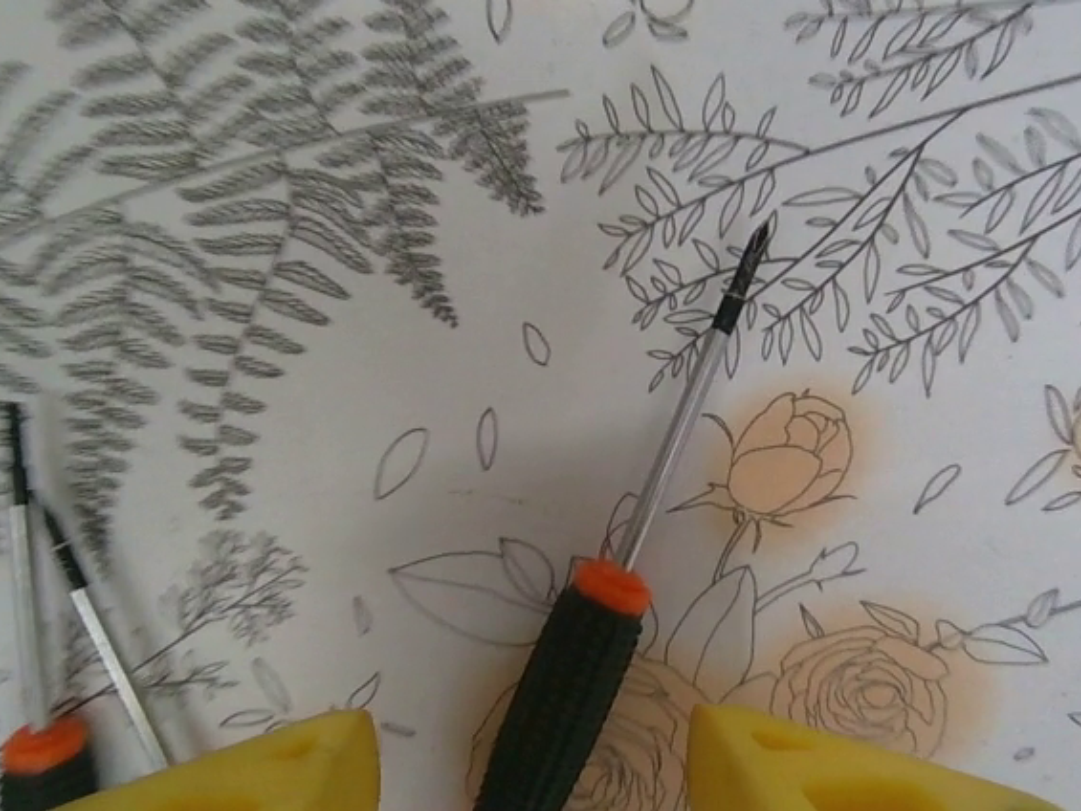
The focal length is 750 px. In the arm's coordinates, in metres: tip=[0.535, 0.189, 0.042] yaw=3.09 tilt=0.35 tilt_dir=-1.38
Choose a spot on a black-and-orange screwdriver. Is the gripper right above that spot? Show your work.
Black-and-orange screwdriver: at (567, 687)
Spot straight below the gripper: (539, 704)
Error right in the picture ≈ 0.004 m
Error up in the picture ≈ 0.003 m
Picture right, in the arm's axes = (cos(yaw), sin(yaw)) = (cos(3.09), sin(3.09)) = (-0.999, 0.052)
Picture up, in the arm's axes = (-sin(yaw), cos(yaw)) = (-0.052, -0.999)
Move = error right · picture right + error up · picture up = 0.004 · (-0.999, 0.052) + 0.003 · (-0.052, -0.999) = (-0.004, -0.003) m
Target = tip + move = (0.535, 0.189) + (-0.004, -0.003) = (0.531, 0.186) m
Distance to move = √((-0.004)² + (-0.003)²) = 0.005 m
Lined up (within 0.02 m)? 0.005 < 0.02, so yes
